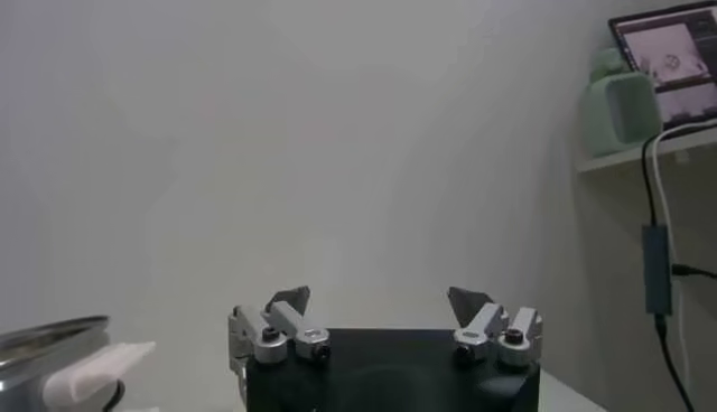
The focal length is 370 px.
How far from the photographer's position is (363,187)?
2.186ft

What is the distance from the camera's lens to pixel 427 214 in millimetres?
679

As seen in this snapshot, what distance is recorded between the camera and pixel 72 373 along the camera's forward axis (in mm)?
258

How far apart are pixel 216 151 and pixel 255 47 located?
201mm

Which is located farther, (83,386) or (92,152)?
(92,152)

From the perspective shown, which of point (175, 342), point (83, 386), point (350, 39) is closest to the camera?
point (83, 386)

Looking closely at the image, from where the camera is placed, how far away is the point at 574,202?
2.351 ft

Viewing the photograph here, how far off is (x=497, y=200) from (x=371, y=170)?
0.820 feet

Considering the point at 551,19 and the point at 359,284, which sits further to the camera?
the point at 551,19

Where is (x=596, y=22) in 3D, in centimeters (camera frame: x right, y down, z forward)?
(47.8, -37.8, 74.3)

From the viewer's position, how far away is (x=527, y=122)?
0.71m

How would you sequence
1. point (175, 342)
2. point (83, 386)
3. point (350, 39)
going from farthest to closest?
point (350, 39) → point (175, 342) → point (83, 386)

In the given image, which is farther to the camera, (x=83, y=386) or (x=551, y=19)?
(x=551, y=19)

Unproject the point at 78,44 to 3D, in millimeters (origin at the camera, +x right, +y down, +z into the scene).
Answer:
(-488, -281, 626)

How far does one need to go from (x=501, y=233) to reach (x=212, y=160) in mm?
544

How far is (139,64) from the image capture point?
0.63 m

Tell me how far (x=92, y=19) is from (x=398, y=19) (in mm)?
540

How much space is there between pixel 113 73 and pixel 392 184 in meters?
0.52

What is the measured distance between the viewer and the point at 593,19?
742 millimetres

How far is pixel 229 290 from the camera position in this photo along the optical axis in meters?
0.63

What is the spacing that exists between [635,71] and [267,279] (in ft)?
2.48

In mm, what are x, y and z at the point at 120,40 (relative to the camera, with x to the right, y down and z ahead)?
(-422, -291, 633)

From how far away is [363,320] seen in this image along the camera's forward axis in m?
0.65
